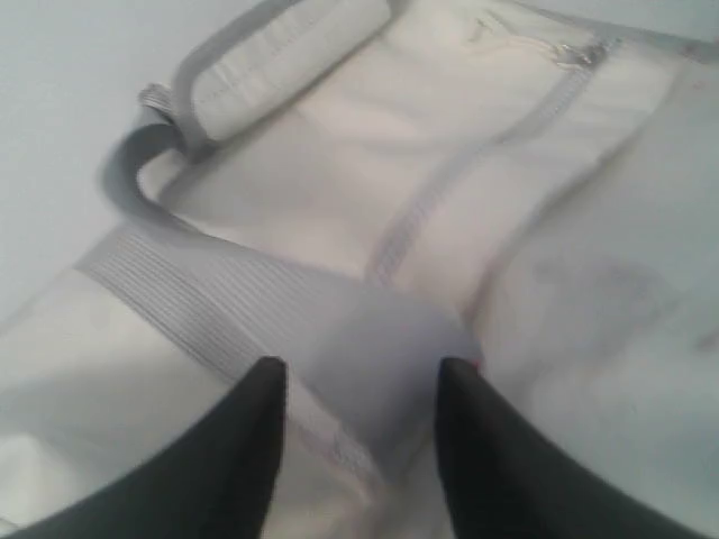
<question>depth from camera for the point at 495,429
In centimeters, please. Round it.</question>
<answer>9</answer>
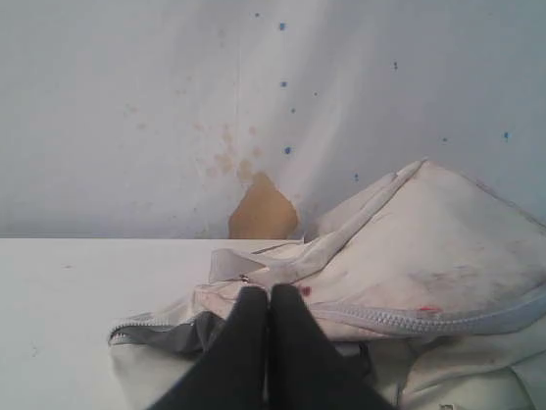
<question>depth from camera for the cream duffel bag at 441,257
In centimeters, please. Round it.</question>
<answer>38</answer>
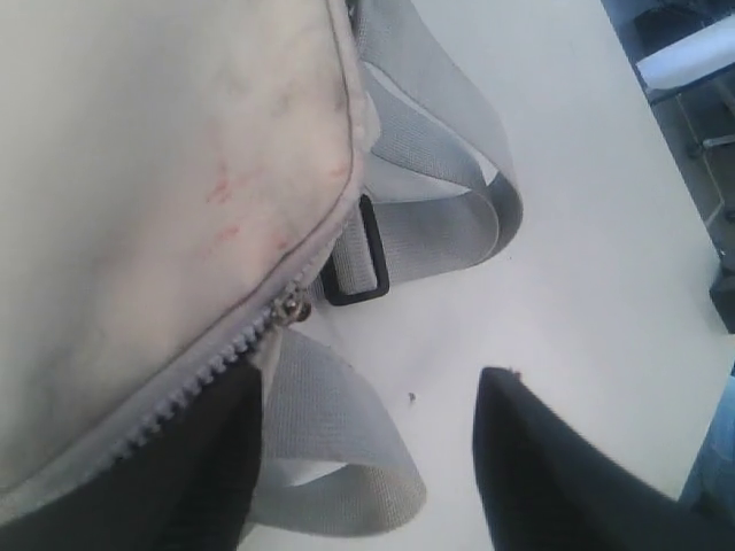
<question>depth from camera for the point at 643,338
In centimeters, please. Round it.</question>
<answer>38</answer>
